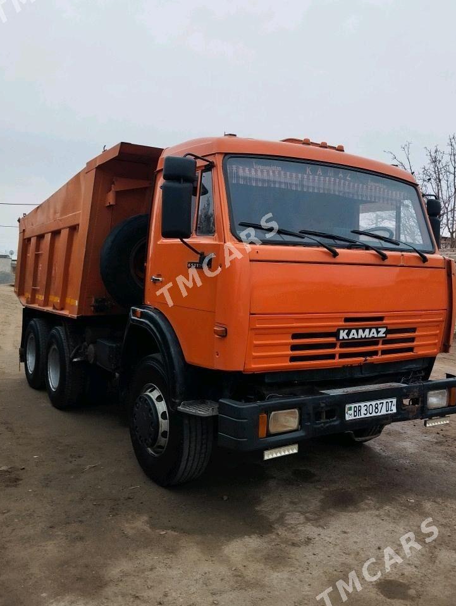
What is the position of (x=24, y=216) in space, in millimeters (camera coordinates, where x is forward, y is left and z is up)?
(8810, 3253, 1390)

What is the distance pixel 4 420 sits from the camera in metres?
6.16

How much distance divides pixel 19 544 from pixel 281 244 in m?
2.49

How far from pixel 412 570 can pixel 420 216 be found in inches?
106

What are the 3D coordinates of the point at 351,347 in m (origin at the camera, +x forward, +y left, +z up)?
(3.85, -0.86, -0.31)

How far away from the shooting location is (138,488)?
428 centimetres

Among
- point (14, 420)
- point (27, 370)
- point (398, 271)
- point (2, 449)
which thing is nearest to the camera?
point (398, 271)

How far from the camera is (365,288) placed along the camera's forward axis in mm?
3817

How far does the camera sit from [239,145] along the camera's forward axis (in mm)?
3829

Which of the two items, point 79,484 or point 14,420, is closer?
point 79,484

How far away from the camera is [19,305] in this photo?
878 inches

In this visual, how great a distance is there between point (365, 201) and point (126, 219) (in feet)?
8.12

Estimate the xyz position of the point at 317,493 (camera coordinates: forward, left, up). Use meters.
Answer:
(4.23, -0.69, -1.46)

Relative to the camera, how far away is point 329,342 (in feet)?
12.2

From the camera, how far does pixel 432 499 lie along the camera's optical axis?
4.12 m

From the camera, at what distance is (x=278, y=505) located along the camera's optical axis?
401 centimetres

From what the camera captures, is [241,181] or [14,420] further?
[14,420]

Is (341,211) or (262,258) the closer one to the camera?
(262,258)

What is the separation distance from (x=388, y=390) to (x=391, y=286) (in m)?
0.74

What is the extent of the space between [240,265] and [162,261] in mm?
1112

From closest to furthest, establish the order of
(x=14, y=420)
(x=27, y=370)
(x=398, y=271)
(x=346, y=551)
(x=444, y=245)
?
(x=346, y=551) → (x=398, y=271) → (x=14, y=420) → (x=27, y=370) → (x=444, y=245)

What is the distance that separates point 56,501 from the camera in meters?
4.03

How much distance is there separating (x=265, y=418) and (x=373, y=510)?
1.19 meters
